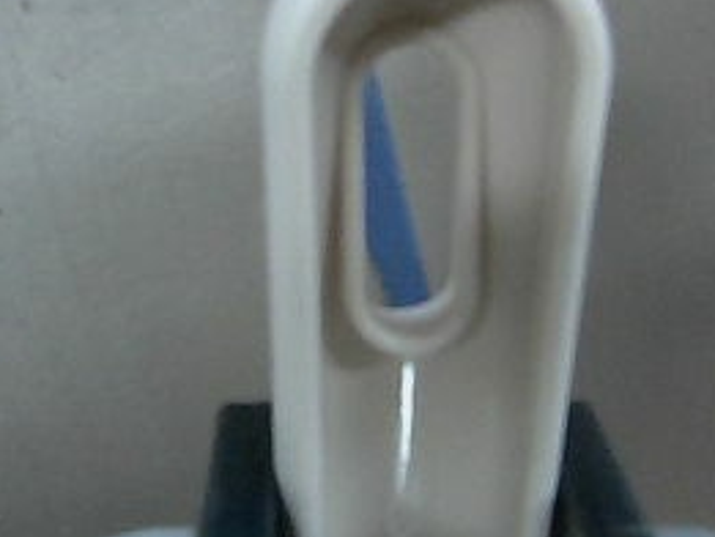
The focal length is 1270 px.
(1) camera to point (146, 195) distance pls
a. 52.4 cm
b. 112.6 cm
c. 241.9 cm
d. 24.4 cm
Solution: d
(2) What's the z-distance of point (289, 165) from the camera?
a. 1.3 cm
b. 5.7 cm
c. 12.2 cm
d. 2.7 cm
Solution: c
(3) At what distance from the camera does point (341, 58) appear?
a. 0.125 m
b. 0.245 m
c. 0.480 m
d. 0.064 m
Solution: a
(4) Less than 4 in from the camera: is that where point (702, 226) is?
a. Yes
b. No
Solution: b
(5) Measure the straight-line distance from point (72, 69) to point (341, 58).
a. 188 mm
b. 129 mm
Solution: b
